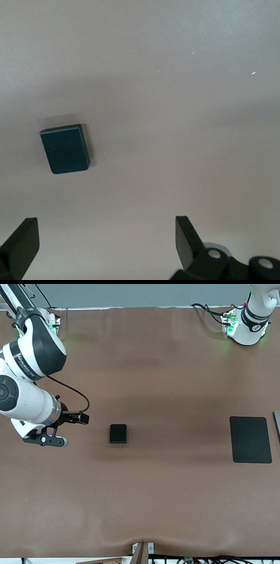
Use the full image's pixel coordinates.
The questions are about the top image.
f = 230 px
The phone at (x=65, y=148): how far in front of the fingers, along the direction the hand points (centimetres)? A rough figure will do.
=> 24 cm
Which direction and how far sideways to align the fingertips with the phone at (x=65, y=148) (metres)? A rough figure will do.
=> 0.09 m left
